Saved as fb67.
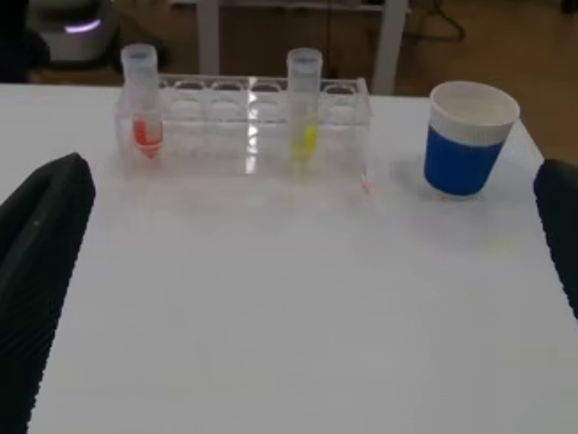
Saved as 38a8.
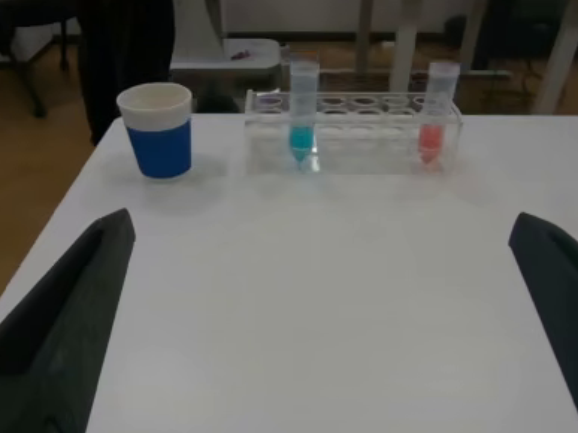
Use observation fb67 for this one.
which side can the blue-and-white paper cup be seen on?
right
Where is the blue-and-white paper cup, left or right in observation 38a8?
left
